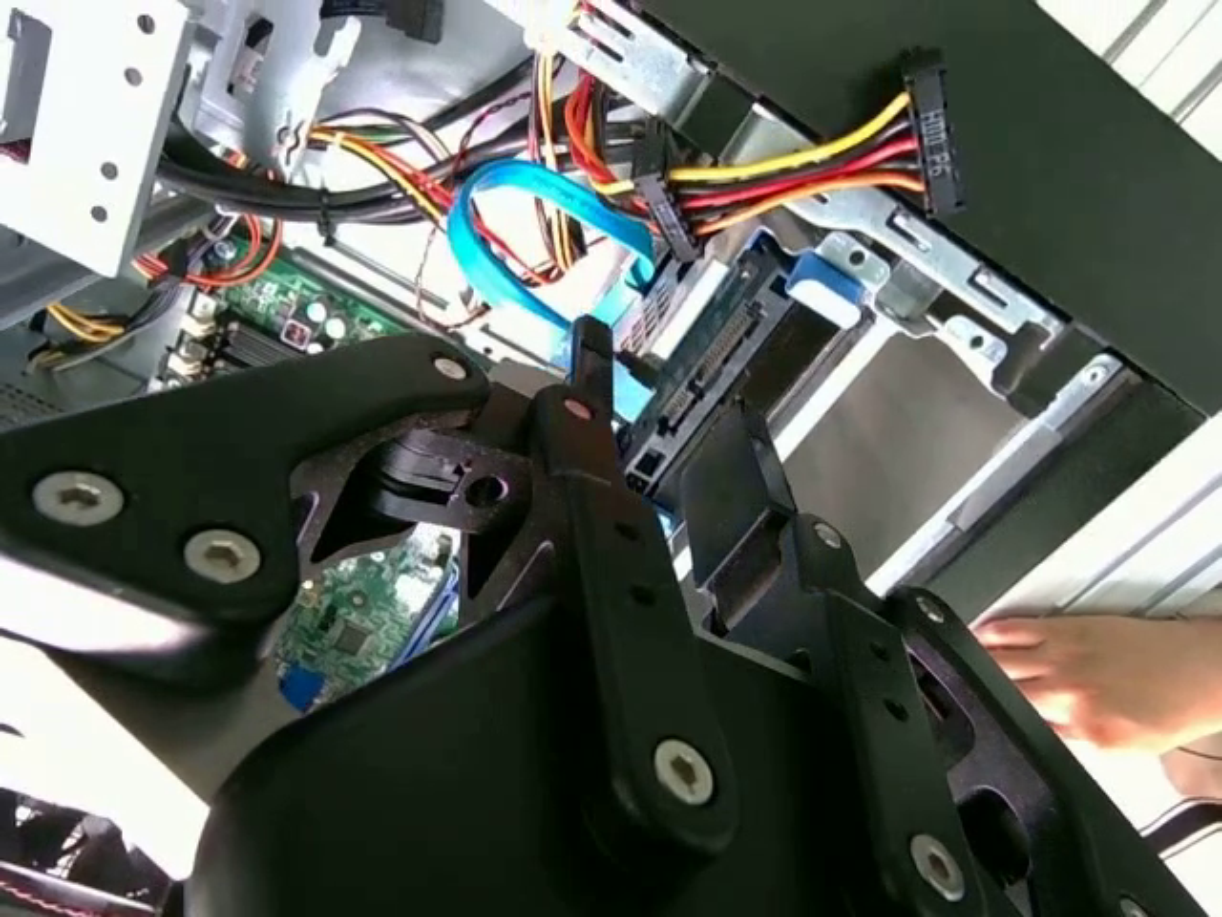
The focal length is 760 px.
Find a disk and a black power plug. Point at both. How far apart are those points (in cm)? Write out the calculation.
Disk: at (697, 365), depth ≈ 18.4 cm
Black power plug: at (927, 134), depth ≈ 11.9 cm
Offset across the image ≈ 4.1 cm
Depth offset = 18.4 - 11.9 = 6.5 cm
Total distance = √(offset across the image² + depth offset²) = √(4.1² + 6.5²) = 7.7 cm
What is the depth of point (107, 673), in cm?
6.3
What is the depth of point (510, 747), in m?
0.068
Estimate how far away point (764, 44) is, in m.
0.127
